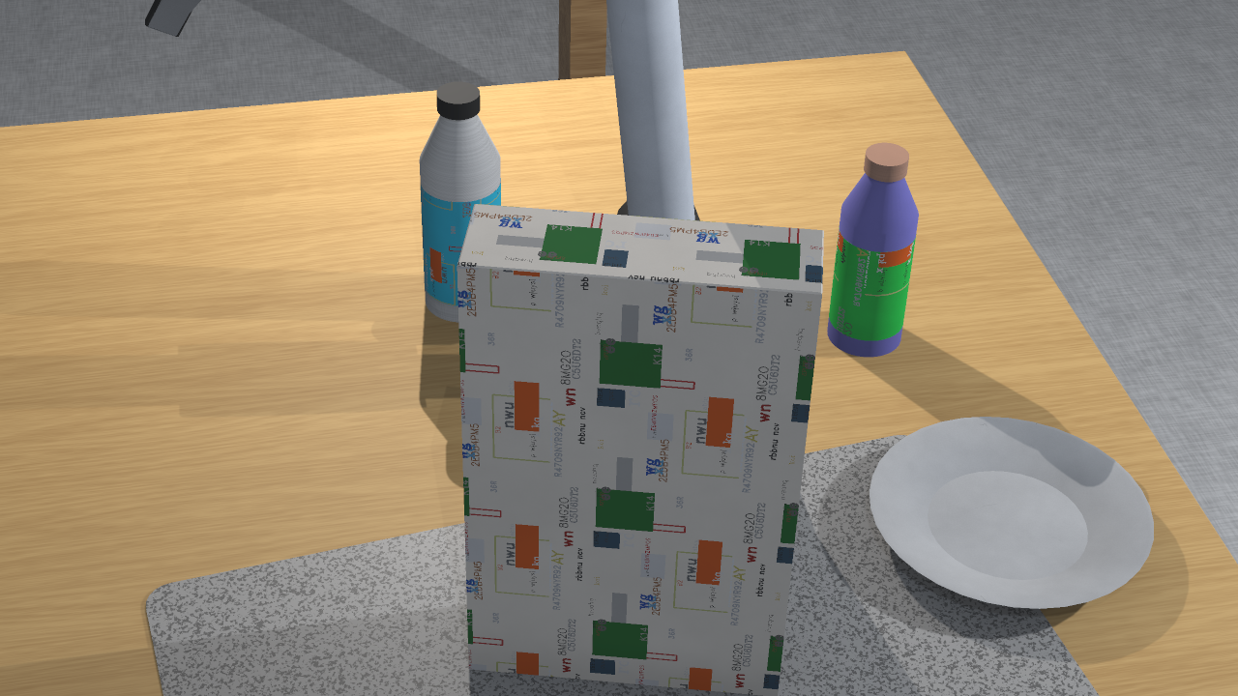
The plate at pixel <1012, 512> — depth?
A) 1.30 m B) 0.77 m
A
whether the box at pixel <633, 443> is farther from the viewer than the bottle at pixel <454, 189>
A) No B) Yes
A
Does the point at <542, 639> or the point at <1163, 366> sit farther from the camera?
A) the point at <1163, 366> B) the point at <542, 639>
A
What is the depth value of the point at <399, 544>?
A) 2.10 m B) 0.77 m C) 1.27 m
C
